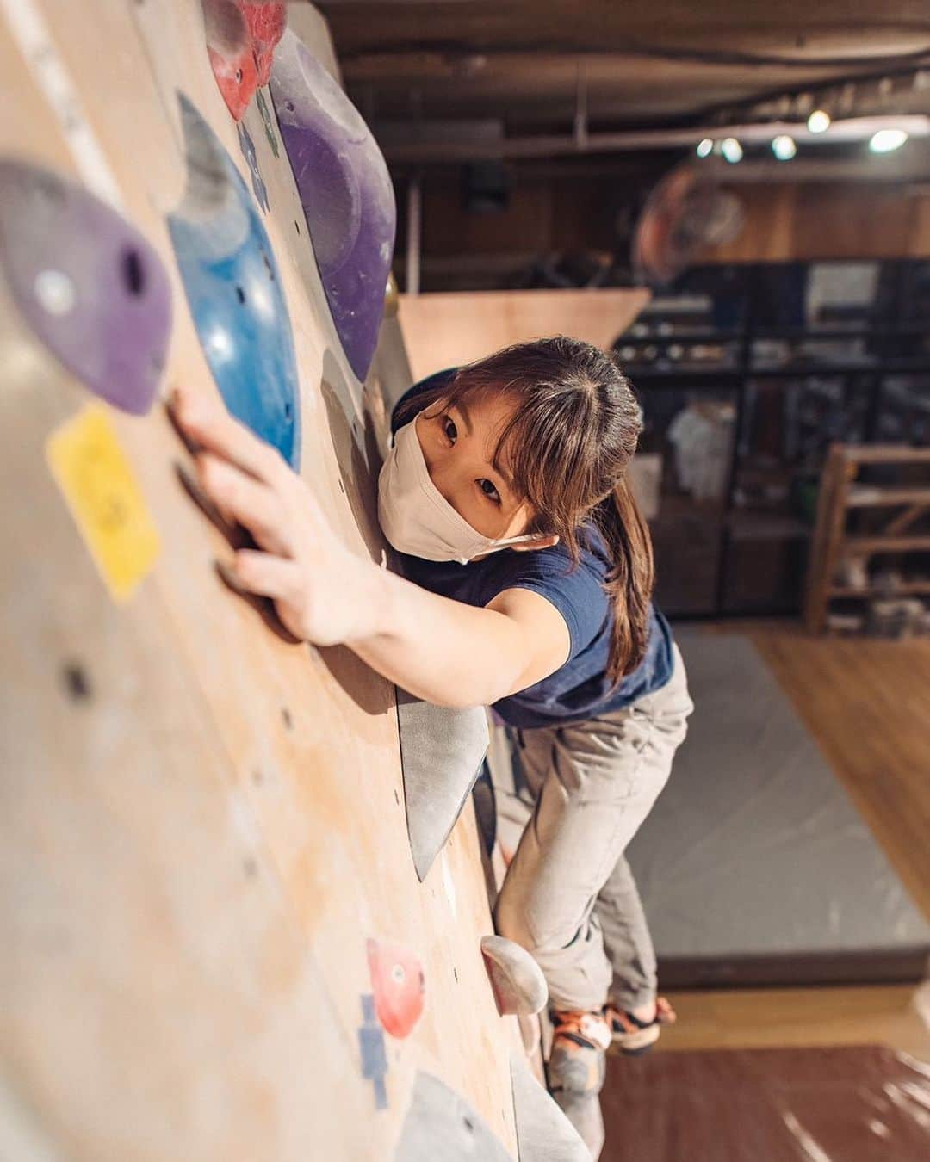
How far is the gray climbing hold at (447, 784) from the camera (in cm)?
74.9
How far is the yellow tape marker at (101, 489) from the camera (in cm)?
34.9
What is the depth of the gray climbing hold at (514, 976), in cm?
91.8
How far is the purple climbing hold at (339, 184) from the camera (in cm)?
79.7
